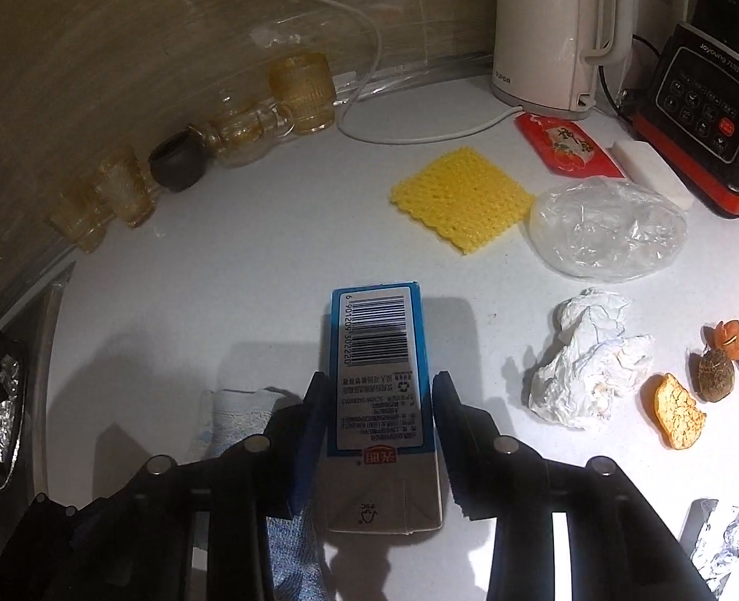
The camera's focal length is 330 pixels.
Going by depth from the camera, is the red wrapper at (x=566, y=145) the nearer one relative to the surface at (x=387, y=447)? no
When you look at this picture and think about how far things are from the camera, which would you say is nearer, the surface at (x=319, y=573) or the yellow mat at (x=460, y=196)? the surface at (x=319, y=573)
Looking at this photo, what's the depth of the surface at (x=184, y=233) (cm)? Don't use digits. thirty centimetres
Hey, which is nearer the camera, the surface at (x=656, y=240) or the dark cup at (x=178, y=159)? the surface at (x=656, y=240)
